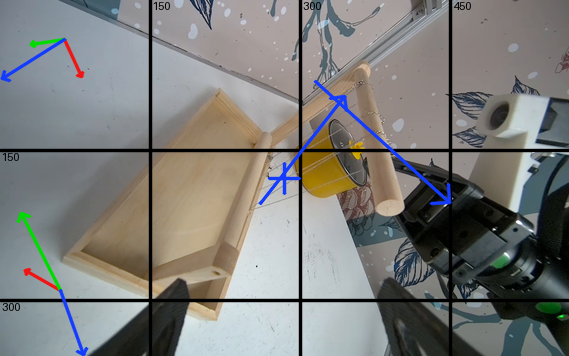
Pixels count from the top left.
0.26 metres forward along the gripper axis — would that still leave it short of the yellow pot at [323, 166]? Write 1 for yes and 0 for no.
1

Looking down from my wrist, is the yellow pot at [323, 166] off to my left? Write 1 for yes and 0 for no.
0

